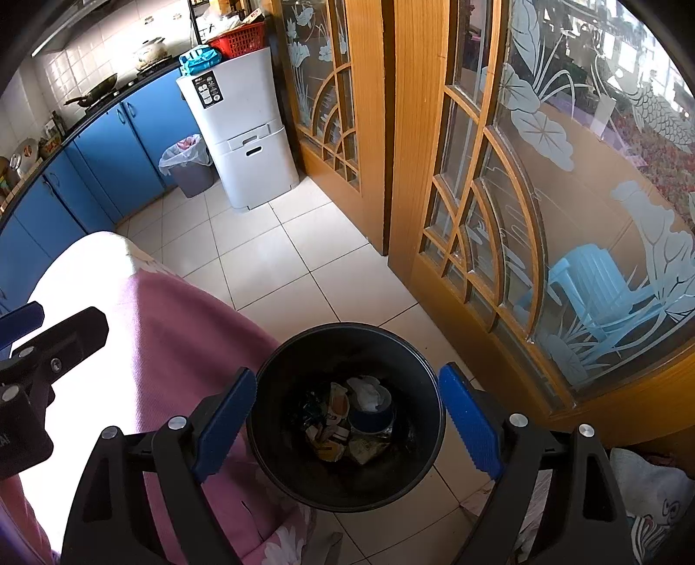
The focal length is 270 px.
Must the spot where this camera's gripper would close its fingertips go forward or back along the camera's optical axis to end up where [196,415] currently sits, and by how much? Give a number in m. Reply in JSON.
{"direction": "back", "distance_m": 0.057}

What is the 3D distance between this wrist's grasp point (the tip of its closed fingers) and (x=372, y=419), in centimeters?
33.6

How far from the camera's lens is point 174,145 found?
1.103m

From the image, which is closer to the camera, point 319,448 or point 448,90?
point 448,90

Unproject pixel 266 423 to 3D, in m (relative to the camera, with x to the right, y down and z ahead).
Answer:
(-0.101, 0.159, 0.289)

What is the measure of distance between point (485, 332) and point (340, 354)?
14.84 inches

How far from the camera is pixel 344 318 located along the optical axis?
0.815m

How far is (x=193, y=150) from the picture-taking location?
1.052 metres

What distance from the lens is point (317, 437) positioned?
1.349 ft

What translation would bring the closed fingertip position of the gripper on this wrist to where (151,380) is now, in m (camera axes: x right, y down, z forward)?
(-0.155, 0.032, 0.029)

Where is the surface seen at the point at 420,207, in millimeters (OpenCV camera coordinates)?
(164, -196, 562)

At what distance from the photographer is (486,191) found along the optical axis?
38.0 cm

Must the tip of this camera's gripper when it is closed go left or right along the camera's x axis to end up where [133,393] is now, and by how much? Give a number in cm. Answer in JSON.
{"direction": "left", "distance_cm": 16.3}

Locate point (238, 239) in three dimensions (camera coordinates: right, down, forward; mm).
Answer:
(-461, -230, 1037)

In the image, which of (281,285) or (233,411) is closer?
(233,411)

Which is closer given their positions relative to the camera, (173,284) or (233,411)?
(233,411)

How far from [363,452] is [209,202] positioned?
4.402ft

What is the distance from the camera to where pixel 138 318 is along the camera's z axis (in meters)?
0.177

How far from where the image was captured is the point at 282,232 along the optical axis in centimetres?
103.0

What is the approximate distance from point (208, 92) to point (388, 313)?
0.985 meters

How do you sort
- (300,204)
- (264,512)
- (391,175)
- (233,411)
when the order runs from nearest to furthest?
(233,411), (264,512), (391,175), (300,204)

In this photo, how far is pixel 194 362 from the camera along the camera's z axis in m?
0.251

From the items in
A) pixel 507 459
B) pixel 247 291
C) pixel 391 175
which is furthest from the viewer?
pixel 247 291

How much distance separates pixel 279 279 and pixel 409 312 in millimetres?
458

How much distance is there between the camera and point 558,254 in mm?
302

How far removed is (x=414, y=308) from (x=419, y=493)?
55.4 cm

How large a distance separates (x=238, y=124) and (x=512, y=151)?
0.939 meters
